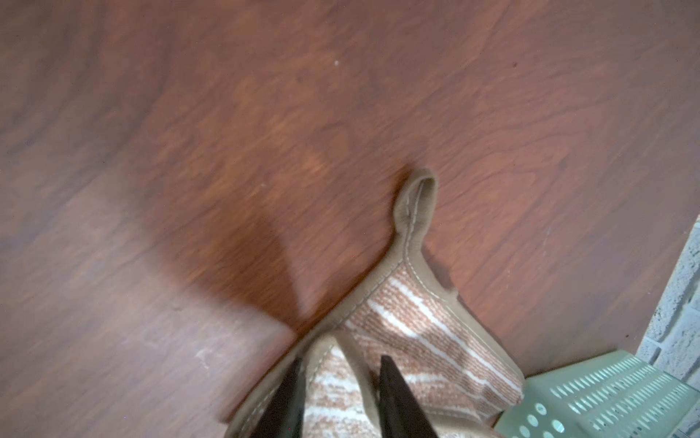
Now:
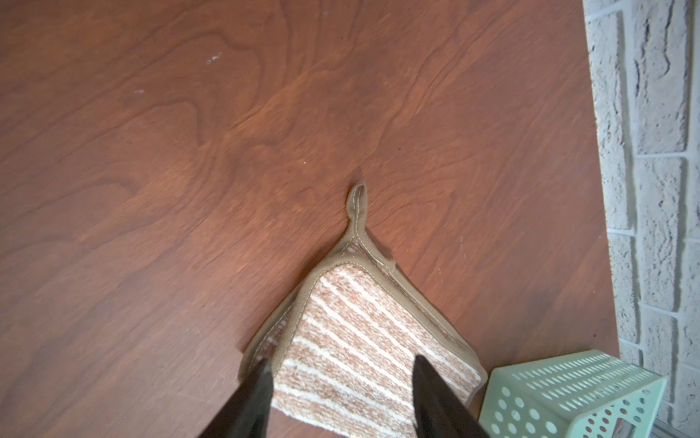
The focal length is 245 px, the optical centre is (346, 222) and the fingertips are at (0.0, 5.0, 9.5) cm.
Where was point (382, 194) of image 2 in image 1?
[466, 152]
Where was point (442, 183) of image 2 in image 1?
[556, 141]
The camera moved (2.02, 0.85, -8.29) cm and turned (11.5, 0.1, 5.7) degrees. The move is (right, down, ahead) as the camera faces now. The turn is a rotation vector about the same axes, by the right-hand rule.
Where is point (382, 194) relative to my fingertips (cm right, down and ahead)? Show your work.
In image 1: (466, 152)
Lens distortion: small
Without the rotation = (466, 152) rotated by (-11.5, -0.1, -5.7) degrees = (456, 192)
Parallax in x = 456 - 382 = 74 px
Pixels from centre = 456 - 346 = 110 px
Depth = (focal length * move right - pixels from centre * move ahead) / parallax = (245 * 2.02 - 110 * (-8.29)) / 74 = (494.9 - (-911.9)) / 74 = 1406.8 / 74 = 19.0 cm
Right of the camera ~ 2.9 cm
Down from the camera ~ -2.0 cm
Offset = (right, down, depth) - fingertips = (2.9, -2.0, 19.0) - (0.0, 5.0, 9.5) = (2.9, -7.0, 9.5) cm
Between the fingers? no
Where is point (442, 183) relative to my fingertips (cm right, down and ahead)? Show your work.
In image 1: (556, 141)
Lens distortion: small
Without the rotation = (556, 141) rotated by (-11.5, -0.1, -5.7) degrees = (538, 174)
Parallax in x = 538 - 442 = 96 px
Pixels from centre = 538 - 346 = 192 px
Depth = (focal length * move right - pixels from centre * move ahead) / parallax = (245 * 2.02 - 192 * (-8.29)) / 96 = (494.9 - (-1591.68)) / 96 = 2086.58 / 96 = 21.7 cm
Right of the camera ~ 8.6 cm
Down from the camera ~ -3.3 cm
Offset = (right, down, depth) - fingertips = (8.6, -3.3, 21.7) - (0.0, 5.0, 9.5) = (8.6, -8.3, 12.2) cm
Between the fingers? no
